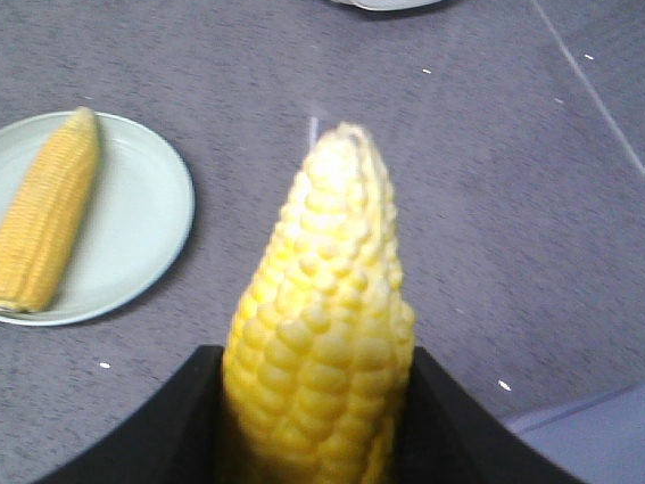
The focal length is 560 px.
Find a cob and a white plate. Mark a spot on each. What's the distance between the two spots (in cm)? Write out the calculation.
Cob: at (316, 362), depth ≈ 9.4 cm
White plate: at (137, 224), depth ≈ 45.5 cm
Offset in the image plane ≈ 14.8 cm
Depth offset = 45.5 - 9.4 = 36.1 cm
Straight-line distance = √(offset in the image plane² + depth offset²) = √(14.8² + 36.1²) = 39.0 cm
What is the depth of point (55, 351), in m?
0.409
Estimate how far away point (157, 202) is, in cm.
46.1
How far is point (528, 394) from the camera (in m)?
0.416
